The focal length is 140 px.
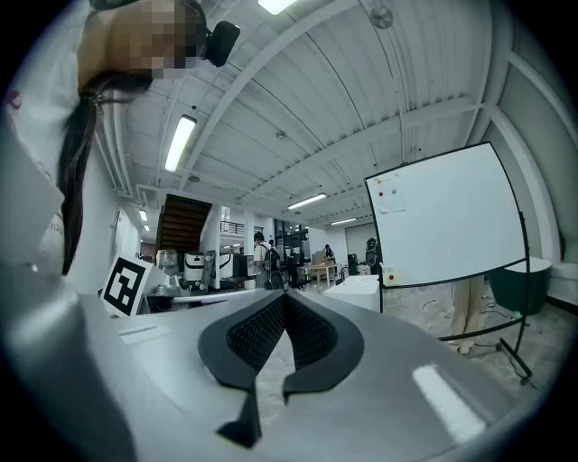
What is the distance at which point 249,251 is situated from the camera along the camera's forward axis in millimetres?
3680

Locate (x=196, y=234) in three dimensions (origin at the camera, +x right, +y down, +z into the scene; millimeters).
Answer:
(-2985, 200, 3899)

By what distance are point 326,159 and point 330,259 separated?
372.8cm

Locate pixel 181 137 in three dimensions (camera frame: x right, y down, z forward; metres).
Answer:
(-1.251, -1.055, 1.171)

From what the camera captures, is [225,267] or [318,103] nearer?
[318,103]

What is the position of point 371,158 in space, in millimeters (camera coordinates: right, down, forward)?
(1611, -1366, 2272)

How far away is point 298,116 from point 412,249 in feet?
6.333

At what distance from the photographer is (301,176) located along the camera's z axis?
291.0cm

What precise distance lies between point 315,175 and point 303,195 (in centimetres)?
95.6

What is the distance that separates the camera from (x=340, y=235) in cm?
509.4

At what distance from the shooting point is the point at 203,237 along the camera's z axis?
390.3 cm

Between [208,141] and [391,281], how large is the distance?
9.026ft

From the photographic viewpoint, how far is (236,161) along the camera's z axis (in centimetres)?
227.2

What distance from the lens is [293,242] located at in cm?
477.0

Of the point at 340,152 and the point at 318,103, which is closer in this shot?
the point at 318,103

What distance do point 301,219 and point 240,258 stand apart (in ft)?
7.331

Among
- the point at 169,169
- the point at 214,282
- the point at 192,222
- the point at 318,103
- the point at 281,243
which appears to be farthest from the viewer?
the point at 281,243

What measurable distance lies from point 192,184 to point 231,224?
1.715 m

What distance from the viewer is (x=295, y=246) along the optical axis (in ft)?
15.690

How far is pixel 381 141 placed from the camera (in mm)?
1825

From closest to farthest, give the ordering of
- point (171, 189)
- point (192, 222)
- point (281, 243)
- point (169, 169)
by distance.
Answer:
point (169, 169)
point (171, 189)
point (192, 222)
point (281, 243)

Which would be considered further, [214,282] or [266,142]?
[214,282]

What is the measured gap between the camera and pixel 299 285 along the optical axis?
11.285 feet
